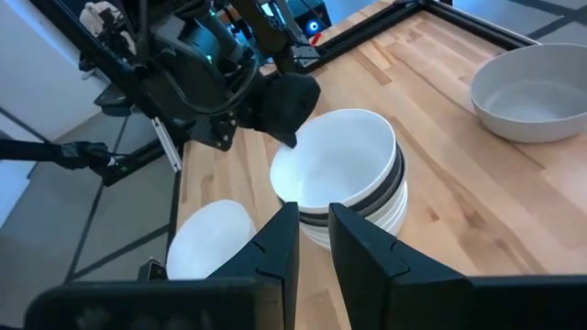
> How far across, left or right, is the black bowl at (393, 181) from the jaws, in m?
0.093 meters to the right
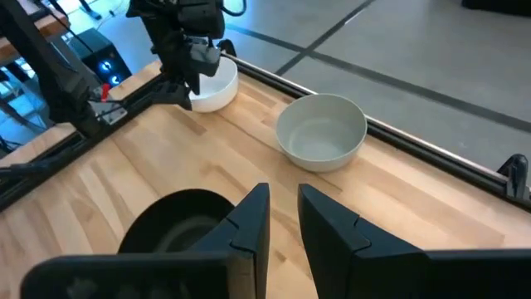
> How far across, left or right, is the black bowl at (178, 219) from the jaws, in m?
0.128 meters to the left
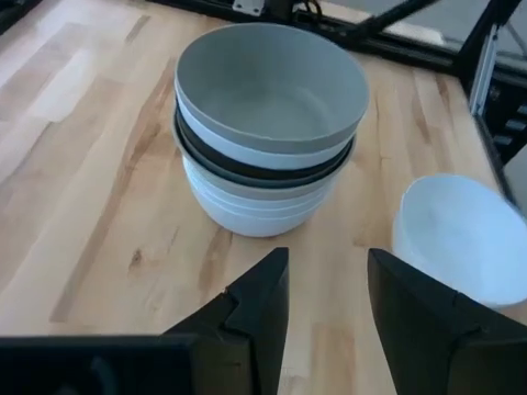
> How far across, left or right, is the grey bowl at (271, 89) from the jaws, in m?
0.037 meters to the left
